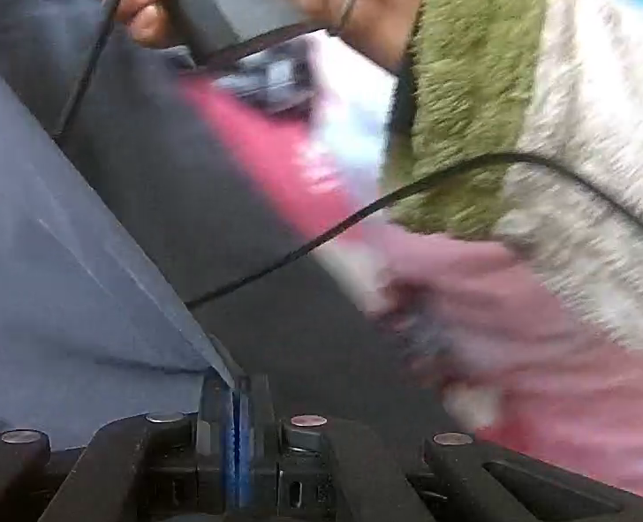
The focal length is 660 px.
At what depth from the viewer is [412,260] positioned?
56.3 cm

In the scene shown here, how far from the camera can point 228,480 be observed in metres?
0.105

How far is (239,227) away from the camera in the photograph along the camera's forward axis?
18.39 inches

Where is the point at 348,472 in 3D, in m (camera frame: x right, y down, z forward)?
(0.004, 0.029, 0.089)

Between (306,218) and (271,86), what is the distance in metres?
0.133

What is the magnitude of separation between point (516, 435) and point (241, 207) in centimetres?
30.5

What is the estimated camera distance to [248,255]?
0.456 m

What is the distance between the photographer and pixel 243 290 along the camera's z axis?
43.8 centimetres

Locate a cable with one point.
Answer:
[570,175]

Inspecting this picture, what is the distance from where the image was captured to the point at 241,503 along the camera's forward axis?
105 millimetres

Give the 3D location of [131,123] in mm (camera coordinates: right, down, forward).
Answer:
(-134, -98, 450)

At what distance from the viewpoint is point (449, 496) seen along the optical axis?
86 mm

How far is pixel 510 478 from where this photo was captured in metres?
0.089

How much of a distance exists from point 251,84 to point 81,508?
21.47 inches
